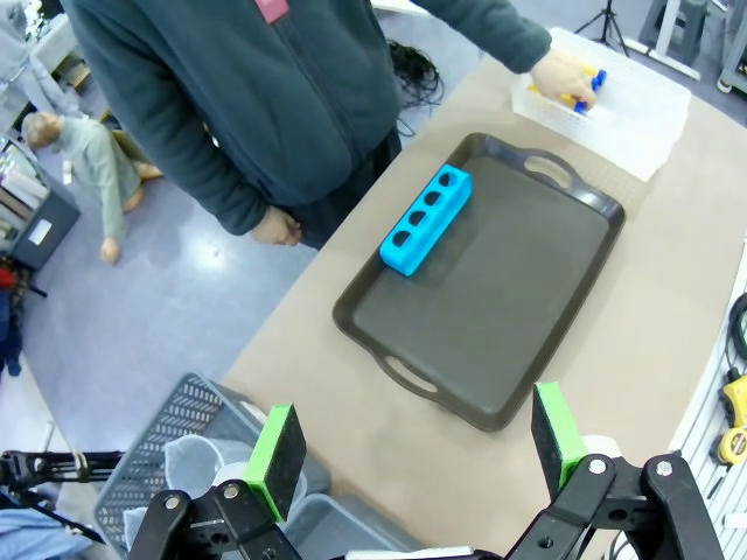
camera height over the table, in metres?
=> about 0.571 meters
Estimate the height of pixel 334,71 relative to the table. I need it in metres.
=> about 0.167 meters
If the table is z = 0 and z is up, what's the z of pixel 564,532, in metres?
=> about 0.485 meters
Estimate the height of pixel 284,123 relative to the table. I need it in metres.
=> about 0.148 meters
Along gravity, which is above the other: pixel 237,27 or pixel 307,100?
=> pixel 237,27
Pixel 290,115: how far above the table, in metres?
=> about 0.158 meters
